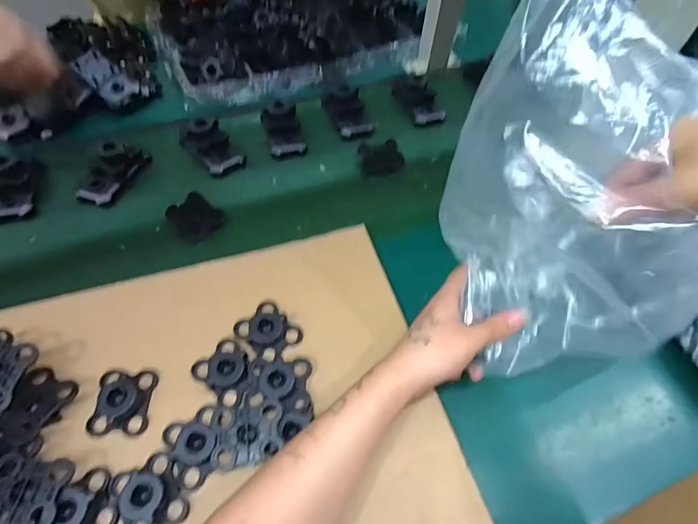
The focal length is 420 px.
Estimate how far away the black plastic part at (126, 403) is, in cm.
37.6
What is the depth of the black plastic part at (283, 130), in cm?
60.8
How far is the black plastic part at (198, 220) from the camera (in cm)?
50.9
